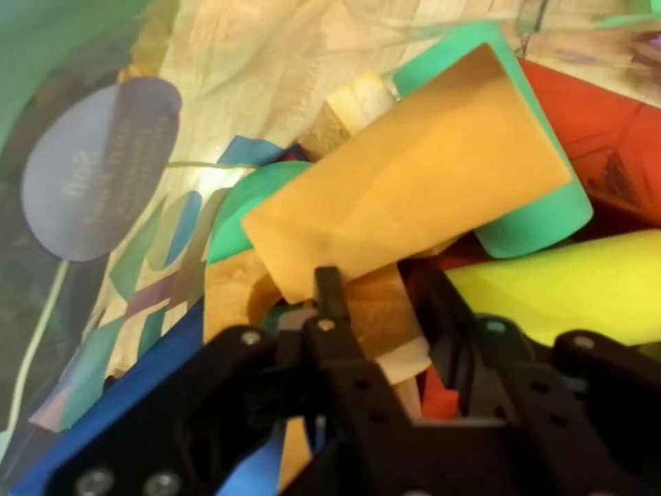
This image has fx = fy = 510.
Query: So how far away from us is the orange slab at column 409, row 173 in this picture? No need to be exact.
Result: 15 centimetres
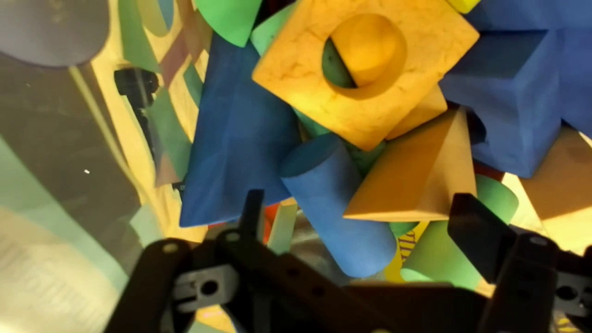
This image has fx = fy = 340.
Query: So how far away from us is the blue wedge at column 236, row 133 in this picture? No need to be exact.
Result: 18 centimetres
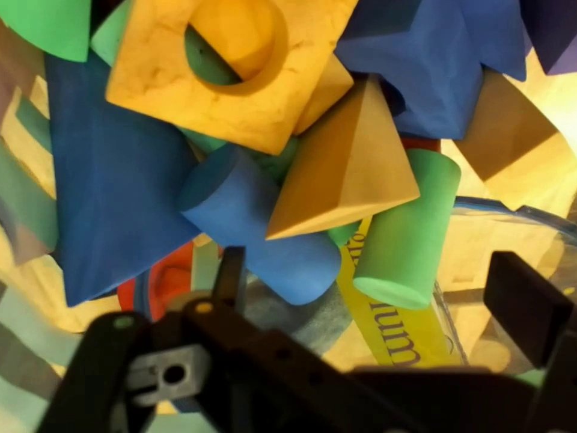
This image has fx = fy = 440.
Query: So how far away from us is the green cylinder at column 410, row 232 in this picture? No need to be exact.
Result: 21 centimetres
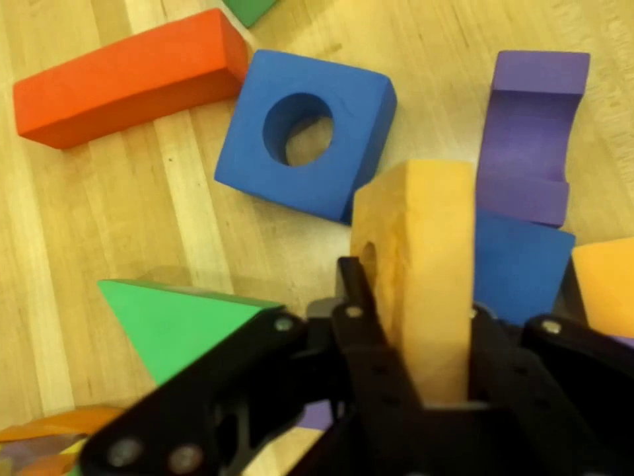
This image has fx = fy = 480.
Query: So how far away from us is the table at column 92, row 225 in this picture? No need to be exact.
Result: 33 centimetres
